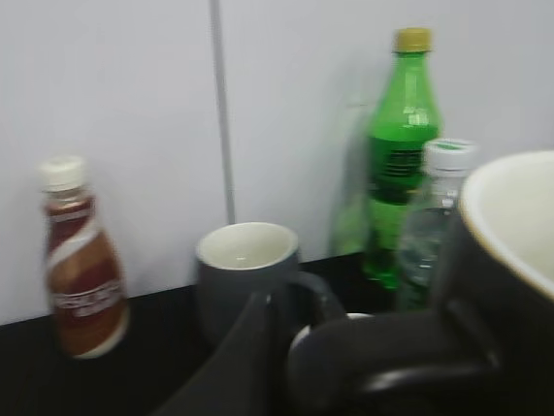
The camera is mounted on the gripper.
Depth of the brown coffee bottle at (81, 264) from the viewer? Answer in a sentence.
The camera sees the brown coffee bottle at (81, 264) at a depth of 14 in.

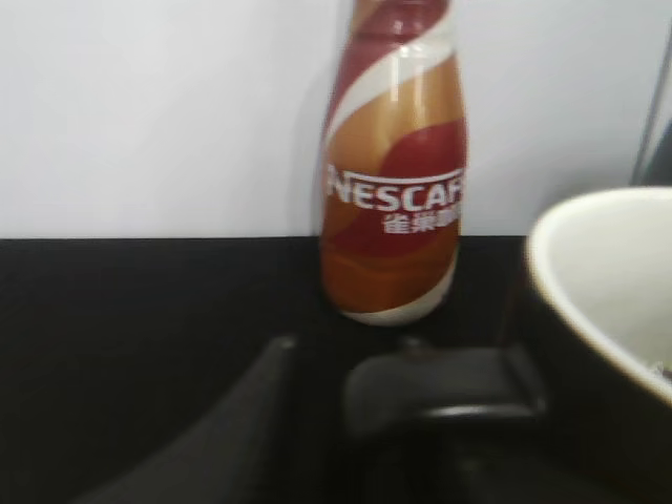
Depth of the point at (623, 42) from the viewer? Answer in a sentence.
The camera sees the point at (623, 42) at a depth of 9 in.

